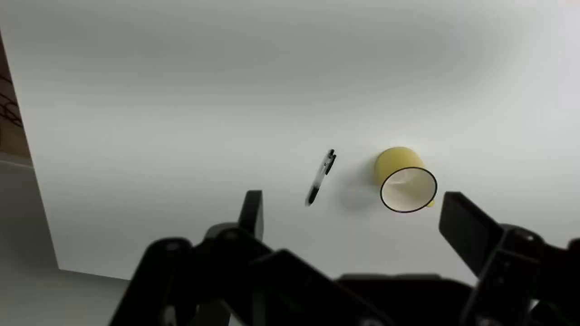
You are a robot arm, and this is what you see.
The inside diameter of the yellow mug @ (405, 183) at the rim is 3.3 inches.
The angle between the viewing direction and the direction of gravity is 32 degrees.
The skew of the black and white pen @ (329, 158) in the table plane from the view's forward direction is 17 degrees.
